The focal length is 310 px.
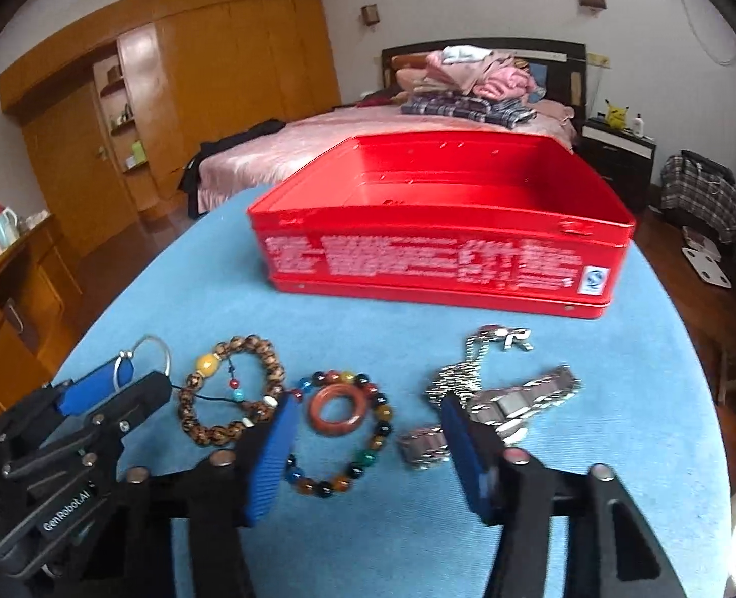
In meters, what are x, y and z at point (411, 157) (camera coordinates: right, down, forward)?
(0.052, -0.171, 0.346)

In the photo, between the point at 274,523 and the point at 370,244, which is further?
the point at 370,244

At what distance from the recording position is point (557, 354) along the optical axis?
14.7 cm

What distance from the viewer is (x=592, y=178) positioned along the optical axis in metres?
0.175

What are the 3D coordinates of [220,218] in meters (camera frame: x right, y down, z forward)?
(-0.211, -0.118, 0.400)

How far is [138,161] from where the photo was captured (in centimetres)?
216.3

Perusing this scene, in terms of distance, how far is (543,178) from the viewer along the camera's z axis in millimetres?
292

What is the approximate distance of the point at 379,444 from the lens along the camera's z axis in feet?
0.408

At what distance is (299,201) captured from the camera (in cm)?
25.5

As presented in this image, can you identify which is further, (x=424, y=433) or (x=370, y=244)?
(x=370, y=244)

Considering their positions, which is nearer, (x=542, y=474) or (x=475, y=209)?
(x=542, y=474)

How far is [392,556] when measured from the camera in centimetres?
8.7

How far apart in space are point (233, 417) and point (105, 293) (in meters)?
2.293

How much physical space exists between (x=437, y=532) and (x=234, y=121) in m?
3.461

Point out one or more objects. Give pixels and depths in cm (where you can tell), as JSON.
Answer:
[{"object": "silver chain", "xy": [463, 371]}, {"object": "multicoloured bead bracelet", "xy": [364, 455]}, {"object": "reddish ring", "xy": [337, 409]}, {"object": "open red tin", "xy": [444, 236], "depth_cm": 15.9}, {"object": "metal watch", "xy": [514, 406], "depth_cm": 12.1}]

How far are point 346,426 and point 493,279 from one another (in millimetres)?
112

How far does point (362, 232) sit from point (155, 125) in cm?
318.7

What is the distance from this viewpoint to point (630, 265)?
7.64 inches
